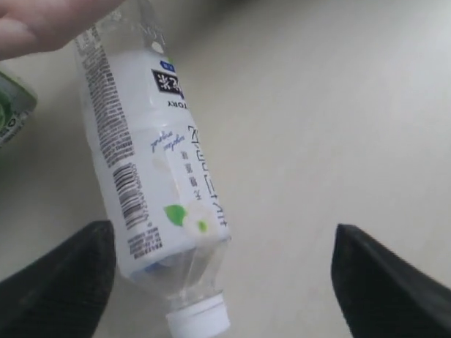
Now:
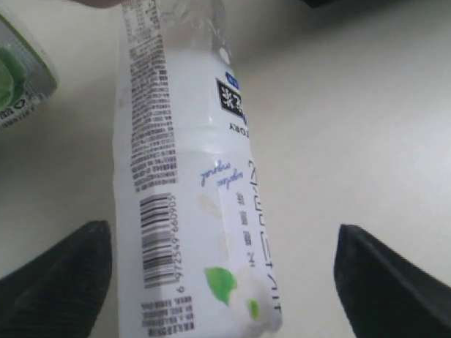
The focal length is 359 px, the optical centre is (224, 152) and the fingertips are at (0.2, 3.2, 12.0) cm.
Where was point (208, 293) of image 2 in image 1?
[168, 223]
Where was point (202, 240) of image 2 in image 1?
[159, 189]
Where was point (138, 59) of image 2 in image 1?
[90, 68]
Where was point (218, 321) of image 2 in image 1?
[177, 238]
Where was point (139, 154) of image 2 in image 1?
[105, 140]
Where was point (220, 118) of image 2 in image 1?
[159, 100]
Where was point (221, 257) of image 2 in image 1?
[174, 197]
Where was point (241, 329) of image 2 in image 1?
[194, 240]
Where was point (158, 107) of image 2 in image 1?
[111, 102]
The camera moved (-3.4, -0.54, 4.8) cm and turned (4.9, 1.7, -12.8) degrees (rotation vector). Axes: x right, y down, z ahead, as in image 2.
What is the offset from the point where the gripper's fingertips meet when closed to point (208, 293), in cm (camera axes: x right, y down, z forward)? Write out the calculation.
Same point in image 1: (168, 223)
Lens distortion: small
Without the rotation = (168, 223) rotated by (-4.9, -1.7, 12.8) degrees = (138, 240)
Shift in x = 138 - 208 = -70 px
Pixels from centre = 138 - 224 = -86 px
Depth = (focal length * move right - pixels from centre * move ahead) / shift = (359 * (-3.4) - (-86) * 4.8) / (-70) = (-1220.6 - (-412.8)) / (-70) = -807.8 / (-70) = 11.5 cm
Right of the camera = (x - centre x) * depth / focal length = (208 - 224) * 11.5 / 359 = -0.5 cm
Down from the camera = (y - centre y) * depth / focal length = (293 - 152) * 11.5 / 359 = 4.5 cm
Offset = (right, down, depth) - fingertips = (-0.5, 4.5, 11.5) - (0.2, 3.2, 12.0) = (-0.7, 1.3, -0.5) cm
Between the fingers? maybe
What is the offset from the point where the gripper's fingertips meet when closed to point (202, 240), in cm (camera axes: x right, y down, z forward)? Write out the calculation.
Same point in image 1: (159, 189)
Lens distortion: small
Without the rotation = (159, 189) rotated by (-4.9, -1.7, 12.8) degrees = (137, 204)
Shift in x = 137 - 202 = -65 px
Pixels from centre = 137 - 224 = -87 px
Depth = (focal length * move right - pixels from centre * move ahead) / shift = (359 * (-3.4) - (-87) * 4.8) / (-65) = (-1220.6 - (-417.6)) / (-65) = -803 / (-65) = 12.4 cm
Right of the camera = (x - centre x) * depth / focal length = (202 - 224) * 12.4 / 359 = -0.8 cm
Down from the camera = (y - centre y) * depth / focal length = (240 - 152) * 12.4 / 359 = 3.0 cm
Offset = (right, down, depth) - fingertips = (-0.8, 3.0, 12.4) - (0.2, 3.2, 12.0) = (-1.0, -0.2, 0.4) cm
Between the fingers? yes
